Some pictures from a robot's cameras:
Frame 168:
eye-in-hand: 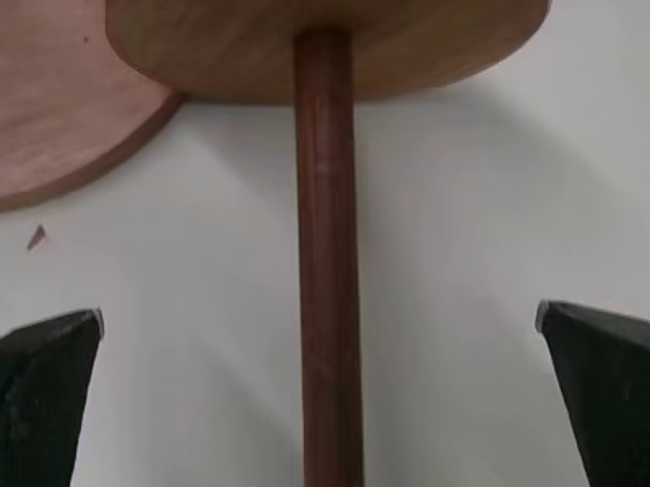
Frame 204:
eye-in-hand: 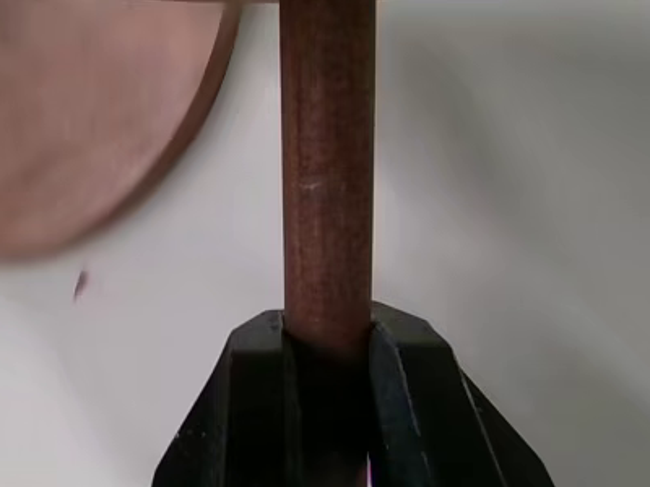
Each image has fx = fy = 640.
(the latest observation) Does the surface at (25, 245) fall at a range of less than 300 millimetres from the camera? yes
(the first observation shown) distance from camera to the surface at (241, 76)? About 155 millimetres from the camera.
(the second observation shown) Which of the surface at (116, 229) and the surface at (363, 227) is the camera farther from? Looks like the surface at (116, 229).
